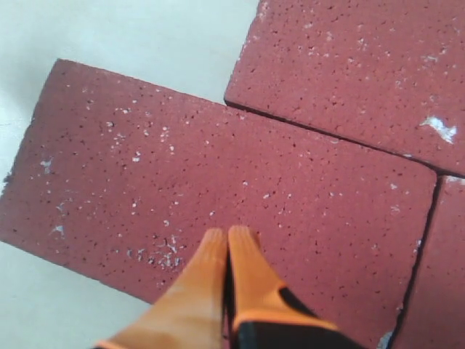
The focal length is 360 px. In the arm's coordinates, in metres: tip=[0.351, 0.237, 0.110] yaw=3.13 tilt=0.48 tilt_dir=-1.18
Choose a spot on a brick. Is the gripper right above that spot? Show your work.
Brick: pixel (129, 165)
Going straight down, the gripper lands at: (256, 230)
Offset right in the image ≈ -0.075 m
Offset up in the image ≈ 0.035 m
Image right, in the arm's axes = (cos(yaw), sin(yaw)) = (cos(3.13), sin(3.13)) = (-1.000, 0.012)
Image up, in the arm's axes = (-sin(yaw), cos(yaw)) = (-0.012, -1.000)
Move = offset right × image right + offset up × image up = -0.075 × (-1.000, 0.012) + 0.035 × (-0.012, -1.000) = (0.075, -0.036) m
Target = tip + move = (0.351, 0.237) + (0.075, -0.036) = (0.426, 0.201) m
Distance to move = √(0.075² + (-0.036)²) = 0.083 m
Lined up (within 0.02 m)? 0.083 ≥ 0.02, so no
